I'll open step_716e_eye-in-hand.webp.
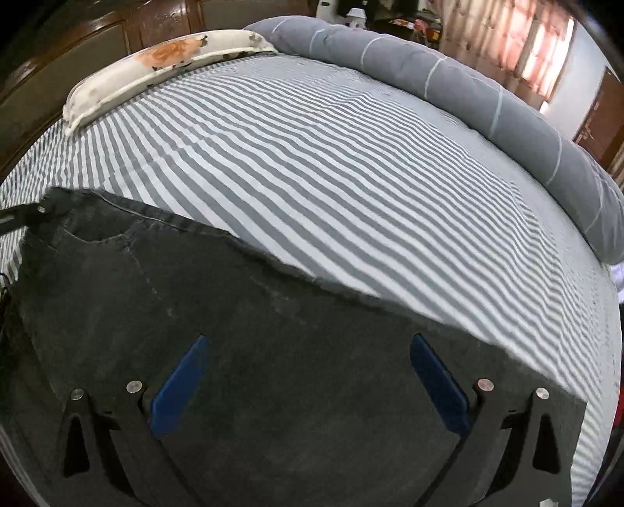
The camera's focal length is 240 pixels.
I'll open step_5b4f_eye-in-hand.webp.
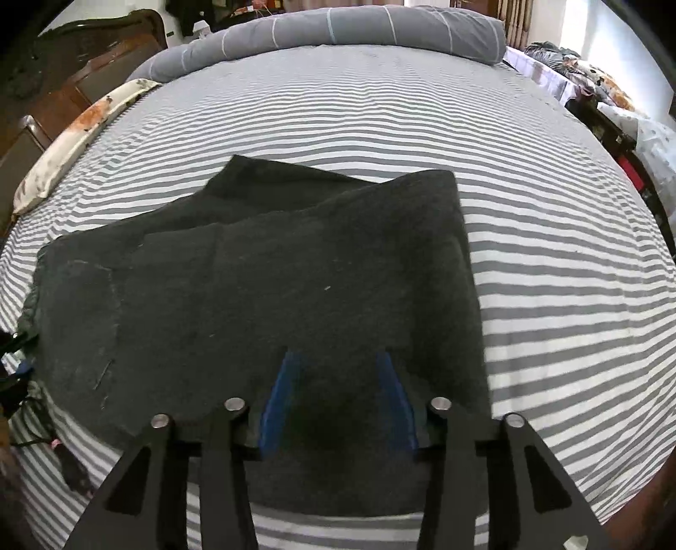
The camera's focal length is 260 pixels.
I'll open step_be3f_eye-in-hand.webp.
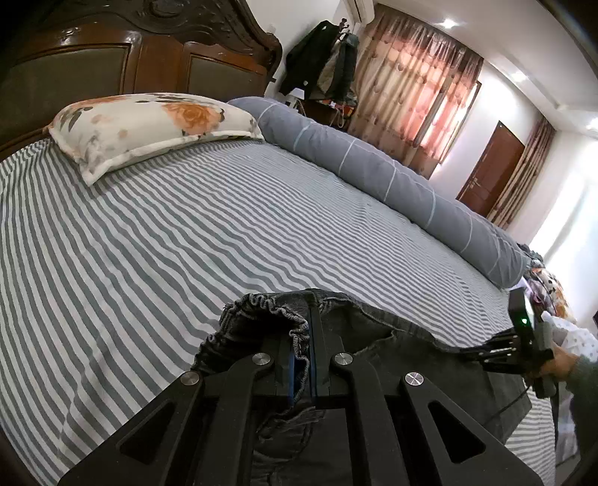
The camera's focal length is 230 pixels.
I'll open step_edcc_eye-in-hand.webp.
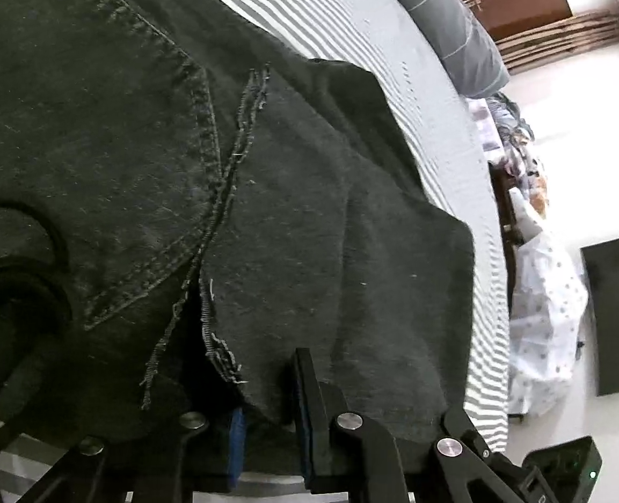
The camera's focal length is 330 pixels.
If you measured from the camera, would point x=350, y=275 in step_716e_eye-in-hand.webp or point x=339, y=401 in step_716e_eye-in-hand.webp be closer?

Point x=339, y=401 in step_716e_eye-in-hand.webp.

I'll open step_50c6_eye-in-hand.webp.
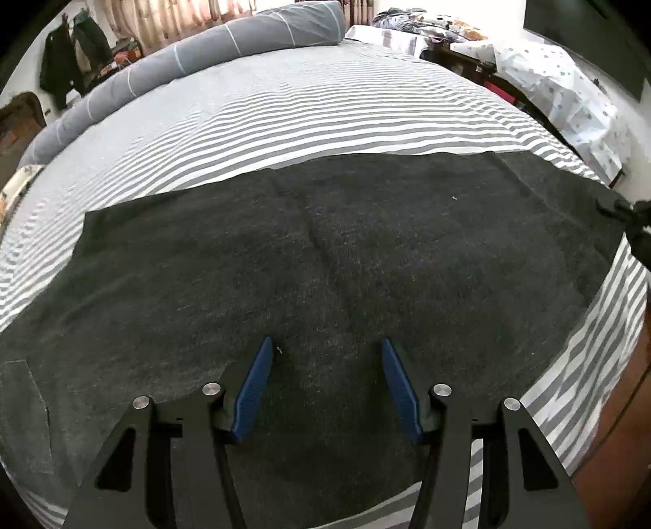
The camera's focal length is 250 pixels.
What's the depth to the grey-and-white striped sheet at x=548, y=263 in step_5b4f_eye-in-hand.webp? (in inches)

~6.3 inches.

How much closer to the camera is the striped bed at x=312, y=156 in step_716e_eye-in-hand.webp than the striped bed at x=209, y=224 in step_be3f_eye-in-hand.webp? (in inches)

2.0 inches.

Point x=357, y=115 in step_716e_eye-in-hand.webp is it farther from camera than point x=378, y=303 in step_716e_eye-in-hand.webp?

Yes.

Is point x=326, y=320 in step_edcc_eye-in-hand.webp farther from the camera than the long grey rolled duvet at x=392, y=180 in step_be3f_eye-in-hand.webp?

No.

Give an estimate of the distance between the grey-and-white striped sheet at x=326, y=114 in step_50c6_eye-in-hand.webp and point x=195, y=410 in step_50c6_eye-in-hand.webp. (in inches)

~11.2 inches.

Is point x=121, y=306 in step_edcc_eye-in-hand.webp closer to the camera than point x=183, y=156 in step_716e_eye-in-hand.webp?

Yes.

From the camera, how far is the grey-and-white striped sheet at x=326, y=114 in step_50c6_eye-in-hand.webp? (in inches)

~9.3 inches.

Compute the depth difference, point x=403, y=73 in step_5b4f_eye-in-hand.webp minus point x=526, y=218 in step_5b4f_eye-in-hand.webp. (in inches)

~7.3 inches.

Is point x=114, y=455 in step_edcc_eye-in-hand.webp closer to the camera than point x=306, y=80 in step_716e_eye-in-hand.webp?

Yes.

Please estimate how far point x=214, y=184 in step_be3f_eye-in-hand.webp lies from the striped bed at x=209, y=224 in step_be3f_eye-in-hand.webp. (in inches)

~5.1 inches.

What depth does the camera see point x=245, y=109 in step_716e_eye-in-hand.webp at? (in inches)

~12.3 inches.

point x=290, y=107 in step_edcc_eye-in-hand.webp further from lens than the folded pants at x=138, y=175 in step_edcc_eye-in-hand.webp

Yes.

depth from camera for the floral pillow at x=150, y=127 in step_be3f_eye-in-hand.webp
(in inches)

~12.8 inches.

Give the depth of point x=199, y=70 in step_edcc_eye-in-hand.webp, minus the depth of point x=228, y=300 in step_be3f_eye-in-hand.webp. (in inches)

-4.9 inches.

